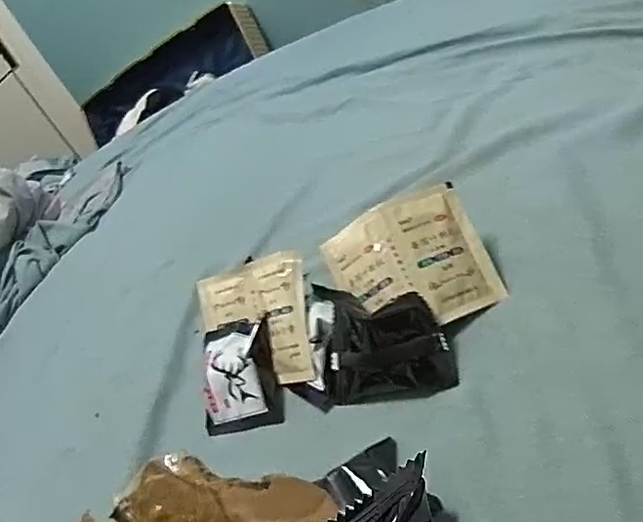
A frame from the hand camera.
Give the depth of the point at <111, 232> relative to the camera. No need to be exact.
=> 0.72 meters
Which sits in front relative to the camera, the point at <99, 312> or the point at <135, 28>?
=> the point at <99, 312>
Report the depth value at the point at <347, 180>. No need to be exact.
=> 0.50 meters
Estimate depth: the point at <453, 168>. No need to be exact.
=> 0.44 meters
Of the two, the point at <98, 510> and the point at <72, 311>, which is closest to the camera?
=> the point at <98, 510>
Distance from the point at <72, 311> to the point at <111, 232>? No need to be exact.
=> 0.14 meters
